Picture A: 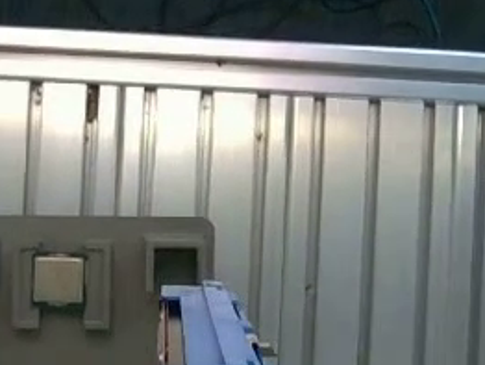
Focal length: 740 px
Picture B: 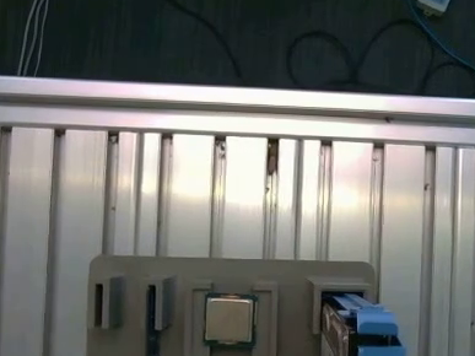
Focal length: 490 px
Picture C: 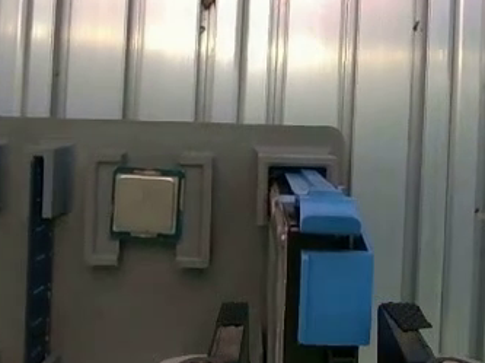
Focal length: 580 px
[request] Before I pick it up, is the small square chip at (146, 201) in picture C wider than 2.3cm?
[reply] Yep
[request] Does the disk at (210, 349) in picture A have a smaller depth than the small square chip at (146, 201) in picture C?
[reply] Yep
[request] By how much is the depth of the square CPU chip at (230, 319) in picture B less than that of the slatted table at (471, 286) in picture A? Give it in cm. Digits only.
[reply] 18.2
